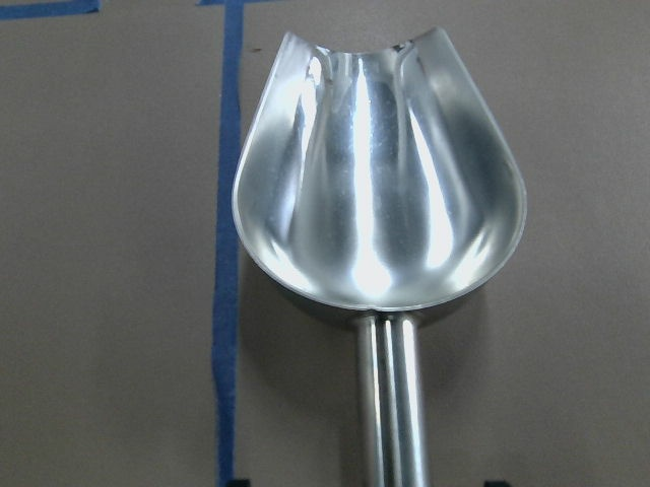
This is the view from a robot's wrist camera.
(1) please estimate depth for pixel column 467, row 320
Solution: 7.3 inches
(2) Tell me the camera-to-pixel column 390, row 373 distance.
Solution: 6.1 inches
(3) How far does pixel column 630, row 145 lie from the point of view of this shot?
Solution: 8.4 inches
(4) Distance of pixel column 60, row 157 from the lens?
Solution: 8.5 inches
